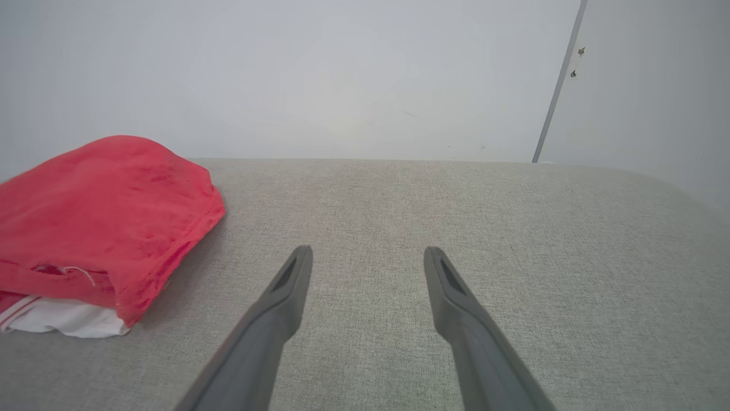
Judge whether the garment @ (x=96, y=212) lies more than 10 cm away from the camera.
Yes.
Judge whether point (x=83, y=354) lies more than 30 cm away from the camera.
No.
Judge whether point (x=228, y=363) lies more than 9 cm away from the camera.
No.
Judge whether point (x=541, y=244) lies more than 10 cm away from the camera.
Yes.
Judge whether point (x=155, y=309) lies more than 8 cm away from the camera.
Yes.
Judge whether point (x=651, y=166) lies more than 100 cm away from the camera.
No.
